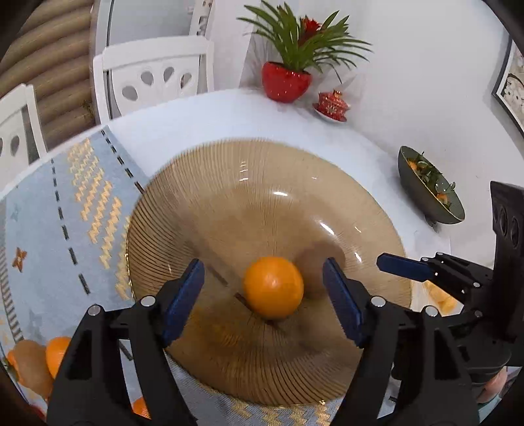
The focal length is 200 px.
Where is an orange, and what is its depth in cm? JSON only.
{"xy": [273, 287], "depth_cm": 14.5}
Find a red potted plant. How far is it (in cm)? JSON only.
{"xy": [286, 83], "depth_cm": 49.8}
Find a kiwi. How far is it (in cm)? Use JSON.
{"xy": [312, 262], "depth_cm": 22.9}
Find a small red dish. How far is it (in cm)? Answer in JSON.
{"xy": [332, 103], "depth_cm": 50.0}
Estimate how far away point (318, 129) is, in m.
0.502
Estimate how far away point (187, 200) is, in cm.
20.1
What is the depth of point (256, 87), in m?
0.620
